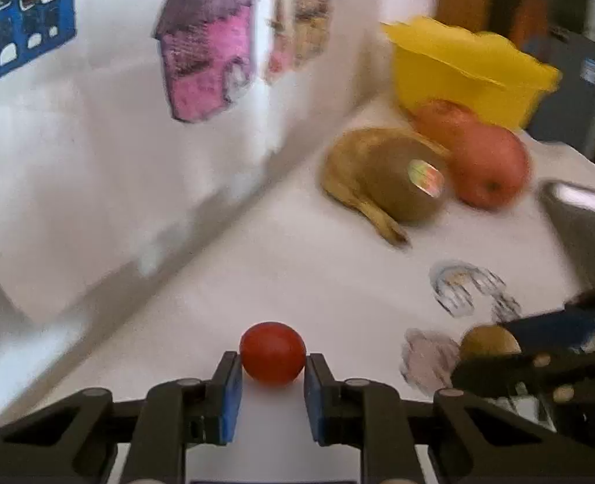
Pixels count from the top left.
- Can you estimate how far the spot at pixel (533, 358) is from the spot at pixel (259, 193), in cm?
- About 20.3 cm apart.
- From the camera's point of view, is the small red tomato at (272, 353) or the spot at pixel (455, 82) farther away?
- That would be the spot at pixel (455, 82).
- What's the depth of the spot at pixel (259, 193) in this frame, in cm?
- About 28.9 cm.
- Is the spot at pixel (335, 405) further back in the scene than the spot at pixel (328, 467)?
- no
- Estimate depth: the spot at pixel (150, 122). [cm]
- Maybe 16.0 cm.
